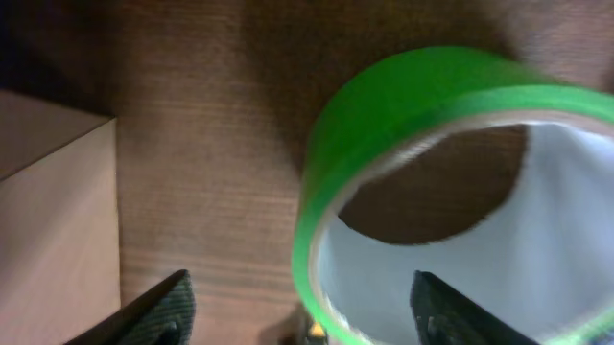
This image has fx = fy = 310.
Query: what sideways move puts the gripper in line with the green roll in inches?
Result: 1.1 in right
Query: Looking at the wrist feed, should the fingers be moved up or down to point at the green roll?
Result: up
